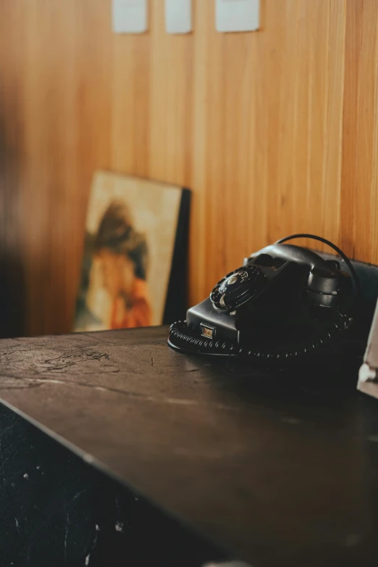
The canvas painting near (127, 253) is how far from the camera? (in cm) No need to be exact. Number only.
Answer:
232
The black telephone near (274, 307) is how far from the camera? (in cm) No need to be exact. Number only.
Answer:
154
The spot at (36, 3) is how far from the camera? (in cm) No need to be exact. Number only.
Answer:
265
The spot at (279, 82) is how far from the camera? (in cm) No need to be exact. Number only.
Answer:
187
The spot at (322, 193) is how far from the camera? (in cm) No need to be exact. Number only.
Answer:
179
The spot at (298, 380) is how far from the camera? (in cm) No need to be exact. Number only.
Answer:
145
